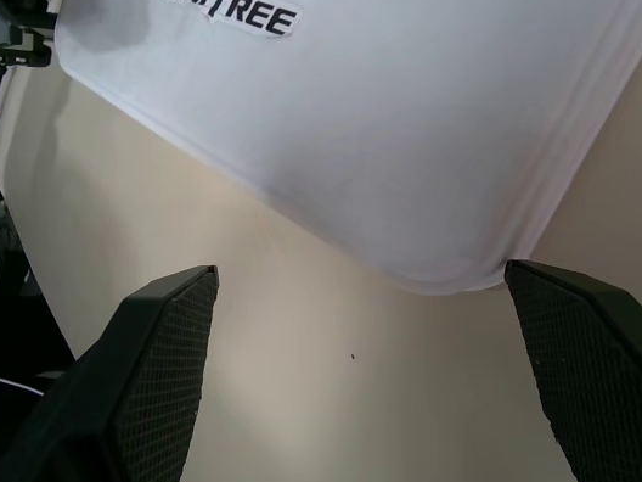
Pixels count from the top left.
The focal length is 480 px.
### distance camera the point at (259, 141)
13.0 centimeters

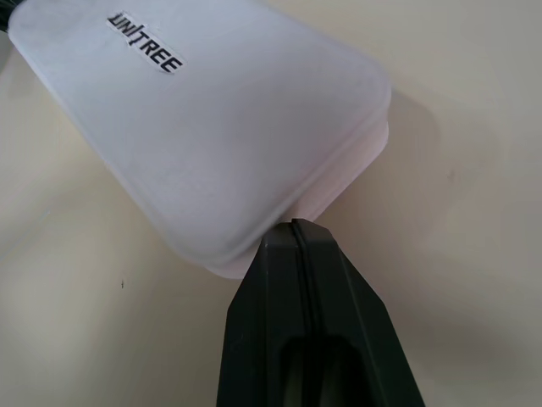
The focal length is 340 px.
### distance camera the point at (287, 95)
9.9 centimeters

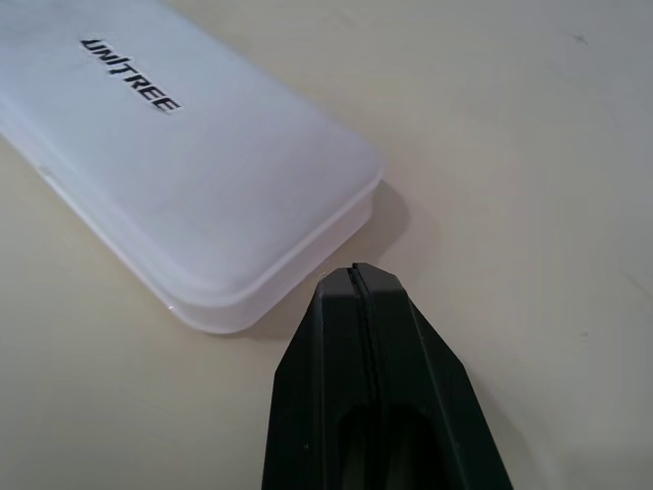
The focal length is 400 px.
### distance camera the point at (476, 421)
5.7 centimeters

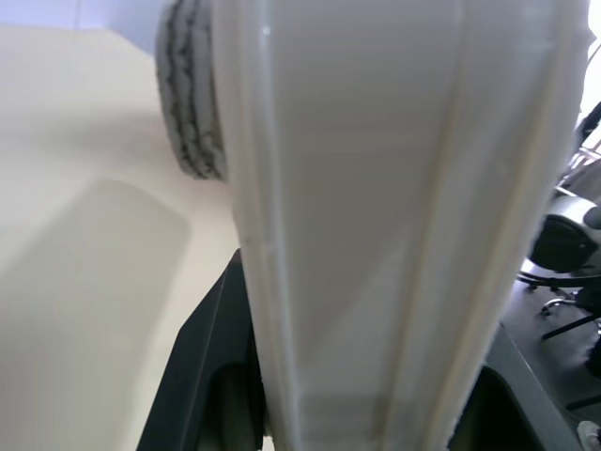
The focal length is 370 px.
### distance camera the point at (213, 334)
6.3 centimeters

